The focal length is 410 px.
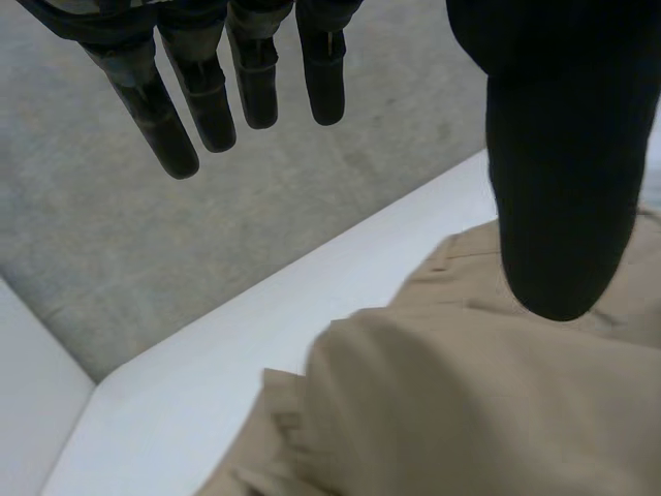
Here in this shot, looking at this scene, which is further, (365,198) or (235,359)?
(365,198)

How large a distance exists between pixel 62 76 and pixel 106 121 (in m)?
0.082

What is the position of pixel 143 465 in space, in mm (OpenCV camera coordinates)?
(-207, 235, 441)

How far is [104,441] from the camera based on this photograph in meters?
0.509

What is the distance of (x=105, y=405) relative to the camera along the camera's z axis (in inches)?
23.39

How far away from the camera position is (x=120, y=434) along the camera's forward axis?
512 mm

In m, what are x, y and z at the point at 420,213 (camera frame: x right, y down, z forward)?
(0.151, -0.064, 0.687)

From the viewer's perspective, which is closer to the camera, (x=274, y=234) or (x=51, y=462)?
(x=51, y=462)

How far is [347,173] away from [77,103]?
444 millimetres

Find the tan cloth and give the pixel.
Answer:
[465, 404]

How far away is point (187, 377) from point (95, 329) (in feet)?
0.788

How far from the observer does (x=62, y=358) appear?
648 millimetres

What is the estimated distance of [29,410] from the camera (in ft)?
1.716

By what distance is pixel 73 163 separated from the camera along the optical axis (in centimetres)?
62.6

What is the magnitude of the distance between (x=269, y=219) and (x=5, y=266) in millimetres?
420

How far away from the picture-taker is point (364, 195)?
76.5cm

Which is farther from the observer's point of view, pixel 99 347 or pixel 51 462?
pixel 99 347

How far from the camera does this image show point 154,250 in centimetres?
68.6
